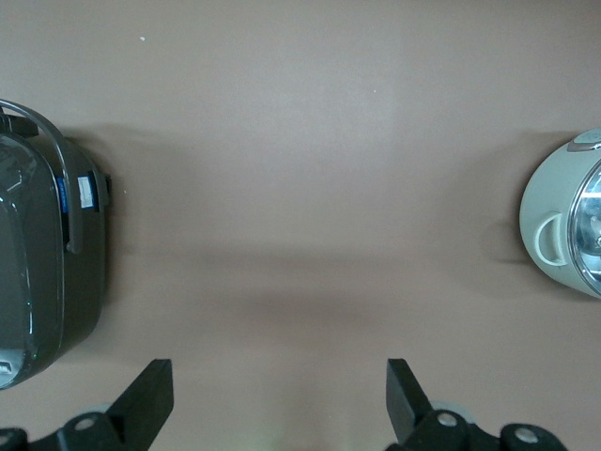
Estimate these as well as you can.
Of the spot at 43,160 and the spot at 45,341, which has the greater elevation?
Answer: spot at 45,341
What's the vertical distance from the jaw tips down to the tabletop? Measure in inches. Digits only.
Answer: 17.7
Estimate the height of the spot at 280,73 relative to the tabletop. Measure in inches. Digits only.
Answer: 0.0
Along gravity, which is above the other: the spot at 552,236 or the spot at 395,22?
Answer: spot at 552,236
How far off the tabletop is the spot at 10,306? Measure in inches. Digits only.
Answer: 7.4
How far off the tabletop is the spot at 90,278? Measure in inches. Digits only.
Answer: 3.4
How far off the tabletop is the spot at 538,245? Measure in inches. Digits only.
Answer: 4.3
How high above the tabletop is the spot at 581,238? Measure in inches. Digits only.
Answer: 5.1
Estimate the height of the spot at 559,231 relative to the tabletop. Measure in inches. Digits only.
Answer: 4.8
